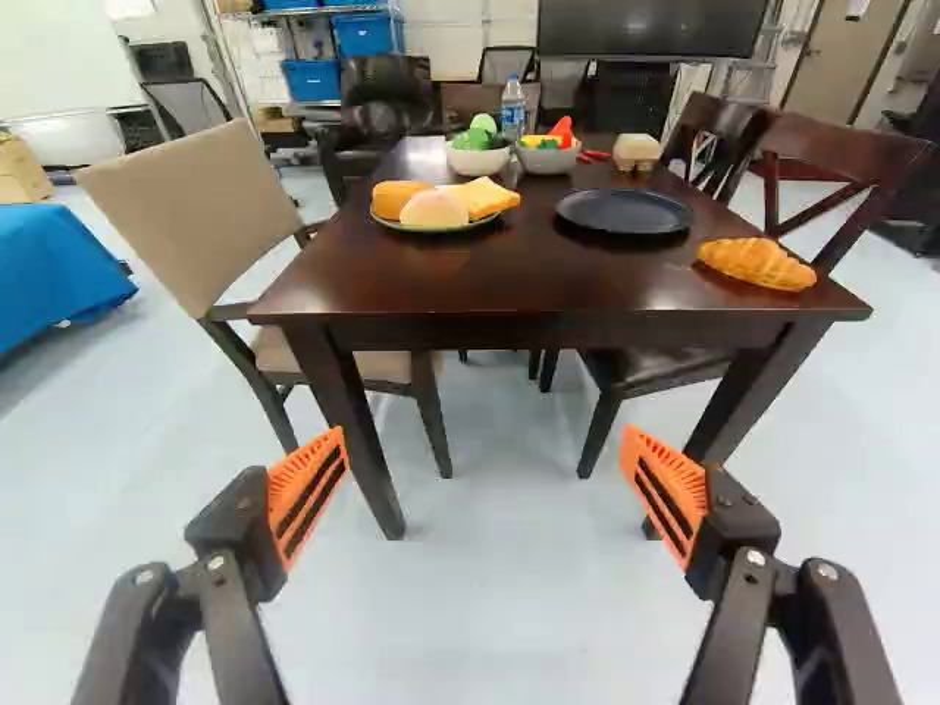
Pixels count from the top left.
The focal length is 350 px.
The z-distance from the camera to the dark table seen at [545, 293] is 46 cm.
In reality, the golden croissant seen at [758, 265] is 7 cm wide.
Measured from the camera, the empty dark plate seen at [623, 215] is 67 cm away.
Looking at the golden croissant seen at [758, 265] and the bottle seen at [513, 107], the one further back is the bottle.
